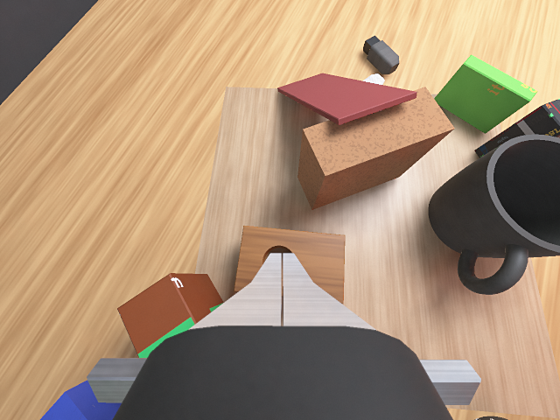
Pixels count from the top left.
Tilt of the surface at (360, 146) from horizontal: 0°
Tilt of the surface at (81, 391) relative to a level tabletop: 90°
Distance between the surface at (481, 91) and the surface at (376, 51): 10 cm
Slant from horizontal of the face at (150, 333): 0°
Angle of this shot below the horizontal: 74°
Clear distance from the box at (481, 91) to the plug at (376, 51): 5 cm
